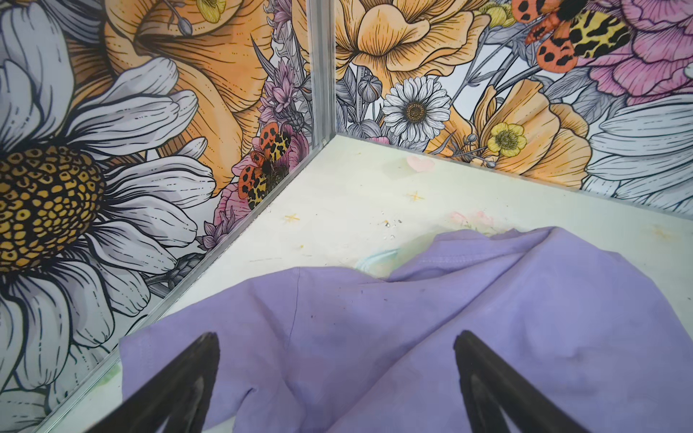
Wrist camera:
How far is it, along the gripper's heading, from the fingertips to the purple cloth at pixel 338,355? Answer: 81 millimetres.
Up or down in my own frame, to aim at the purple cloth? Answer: Down.
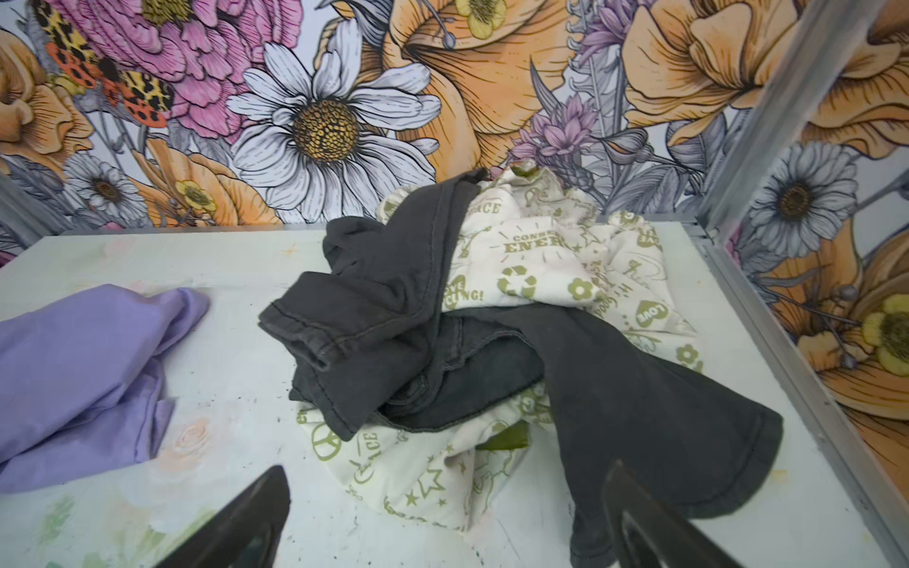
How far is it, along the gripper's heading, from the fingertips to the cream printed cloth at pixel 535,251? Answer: 191 millimetres.
